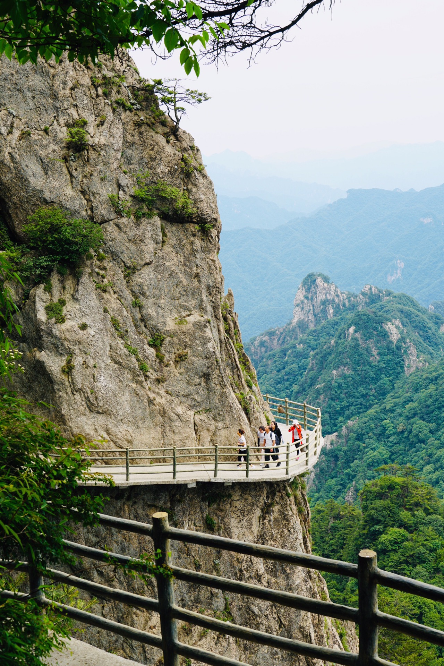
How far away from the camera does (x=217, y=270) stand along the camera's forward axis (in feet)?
70.5

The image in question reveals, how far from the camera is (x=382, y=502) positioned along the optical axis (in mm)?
43938

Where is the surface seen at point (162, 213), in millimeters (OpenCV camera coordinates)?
(-2307, -4647, 20672)

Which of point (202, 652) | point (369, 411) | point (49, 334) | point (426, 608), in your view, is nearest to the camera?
point (202, 652)

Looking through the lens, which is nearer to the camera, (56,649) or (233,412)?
(56,649)

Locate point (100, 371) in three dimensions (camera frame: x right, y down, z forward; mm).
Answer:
(-4055, 1290, 17781)

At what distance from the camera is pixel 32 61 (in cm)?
482

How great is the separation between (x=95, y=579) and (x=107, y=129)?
15529mm

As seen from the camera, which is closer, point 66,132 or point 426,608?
point 66,132

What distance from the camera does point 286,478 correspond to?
17828 mm

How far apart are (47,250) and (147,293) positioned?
3802mm

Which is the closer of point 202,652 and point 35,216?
point 202,652

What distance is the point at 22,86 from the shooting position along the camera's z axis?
1847 centimetres

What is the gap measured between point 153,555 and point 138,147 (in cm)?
1906

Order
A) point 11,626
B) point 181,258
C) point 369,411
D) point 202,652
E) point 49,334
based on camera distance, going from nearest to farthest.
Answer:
point 11,626 < point 202,652 < point 49,334 < point 181,258 < point 369,411

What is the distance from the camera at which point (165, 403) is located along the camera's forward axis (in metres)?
18.8

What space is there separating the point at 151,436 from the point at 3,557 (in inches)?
599

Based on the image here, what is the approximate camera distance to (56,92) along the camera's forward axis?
1892 centimetres

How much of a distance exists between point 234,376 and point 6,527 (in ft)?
63.3

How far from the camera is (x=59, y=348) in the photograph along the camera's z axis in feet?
56.6

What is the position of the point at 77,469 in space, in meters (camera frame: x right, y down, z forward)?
(-0.93, 0.88, 3.43)

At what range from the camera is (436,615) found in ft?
105

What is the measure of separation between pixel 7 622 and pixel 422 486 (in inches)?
1884
